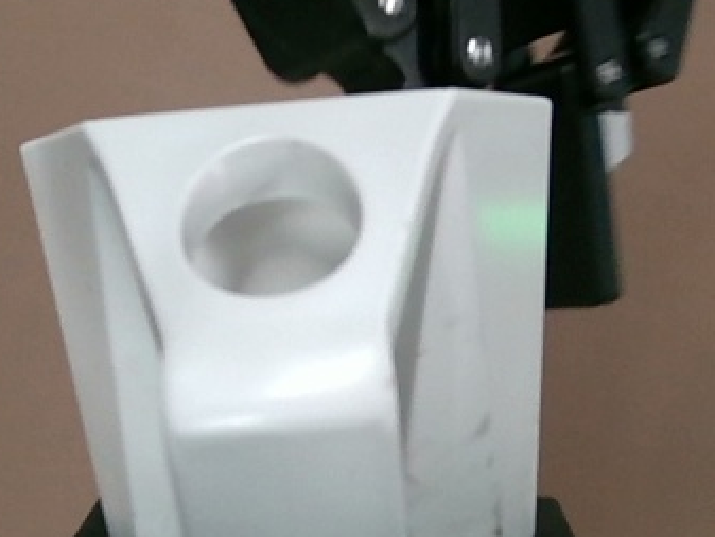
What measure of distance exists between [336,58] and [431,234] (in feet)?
0.148

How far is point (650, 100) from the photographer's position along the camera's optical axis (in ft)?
2.252

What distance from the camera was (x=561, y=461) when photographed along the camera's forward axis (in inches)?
22.25

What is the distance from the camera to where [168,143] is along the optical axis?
11.6 cm

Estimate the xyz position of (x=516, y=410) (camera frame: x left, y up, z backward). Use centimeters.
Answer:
(-2.7, -2.4, -14.0)

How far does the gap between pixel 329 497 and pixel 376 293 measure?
0.090ft

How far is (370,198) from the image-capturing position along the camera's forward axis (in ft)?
0.377

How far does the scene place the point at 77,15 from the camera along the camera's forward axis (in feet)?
2.166

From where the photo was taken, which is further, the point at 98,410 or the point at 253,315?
the point at 98,410

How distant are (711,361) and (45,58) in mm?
559

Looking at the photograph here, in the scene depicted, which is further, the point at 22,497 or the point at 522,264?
the point at 22,497

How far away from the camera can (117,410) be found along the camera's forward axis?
0.404 feet

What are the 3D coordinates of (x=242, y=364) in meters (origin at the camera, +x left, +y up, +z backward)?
(0.015, -0.012, -0.106)

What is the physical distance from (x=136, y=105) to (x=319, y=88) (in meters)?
0.235

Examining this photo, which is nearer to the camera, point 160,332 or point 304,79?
point 160,332

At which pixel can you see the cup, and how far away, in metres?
(315,434), 0.105 metres

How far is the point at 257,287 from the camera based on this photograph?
118 millimetres

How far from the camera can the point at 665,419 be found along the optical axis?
584 millimetres
